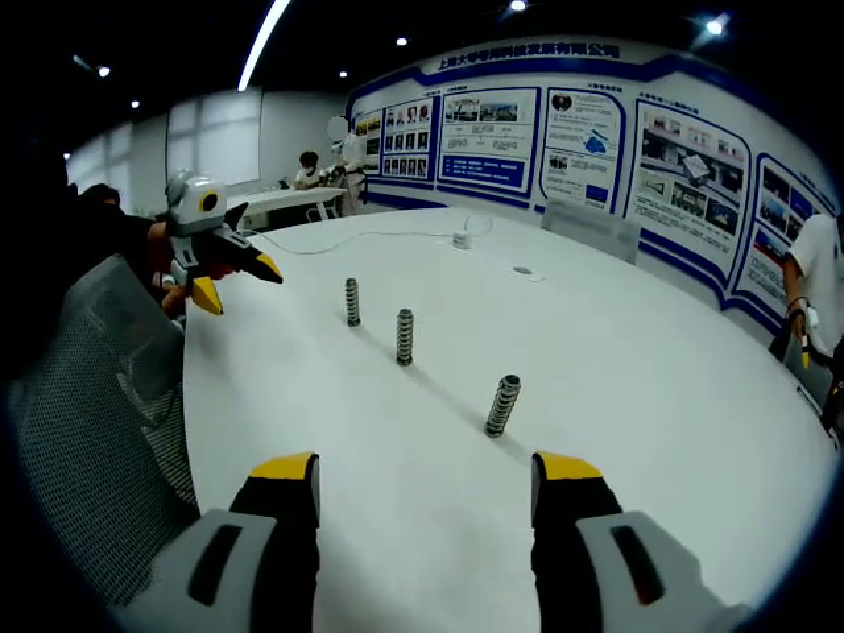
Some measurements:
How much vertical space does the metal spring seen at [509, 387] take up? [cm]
5.7
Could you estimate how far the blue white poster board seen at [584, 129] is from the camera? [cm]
146.8
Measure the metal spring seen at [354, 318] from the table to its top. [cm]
5.3
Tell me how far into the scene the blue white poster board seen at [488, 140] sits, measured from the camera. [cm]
215.1
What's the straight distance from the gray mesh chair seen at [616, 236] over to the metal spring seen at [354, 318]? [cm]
106.5
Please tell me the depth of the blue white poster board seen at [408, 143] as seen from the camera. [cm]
294.6
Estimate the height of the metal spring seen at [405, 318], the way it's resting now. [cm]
5.7
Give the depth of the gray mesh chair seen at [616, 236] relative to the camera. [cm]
88.1
